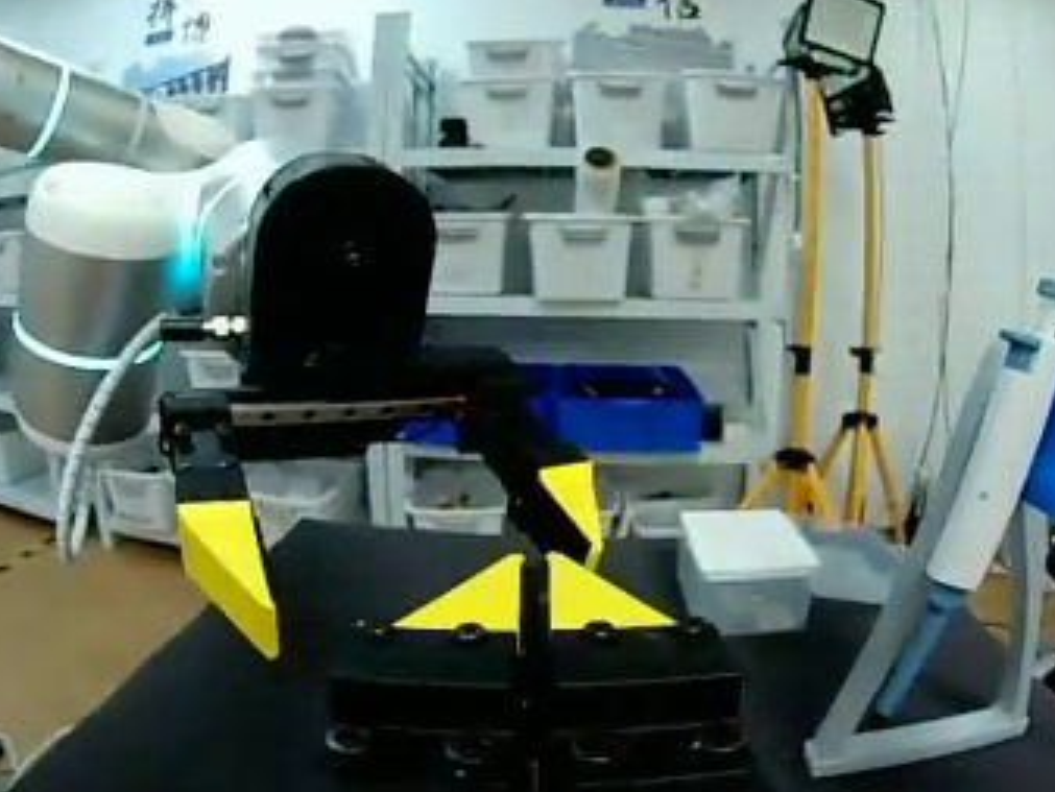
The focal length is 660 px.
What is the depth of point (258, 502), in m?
1.880
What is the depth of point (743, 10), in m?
2.224
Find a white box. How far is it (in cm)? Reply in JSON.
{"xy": [577, 248], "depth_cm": 173.5}
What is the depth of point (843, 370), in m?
2.278
